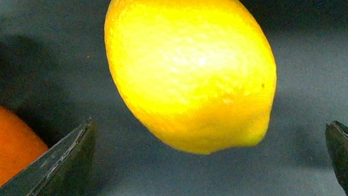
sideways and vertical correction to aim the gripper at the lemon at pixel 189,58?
0.3 in to the left / 1.1 in up
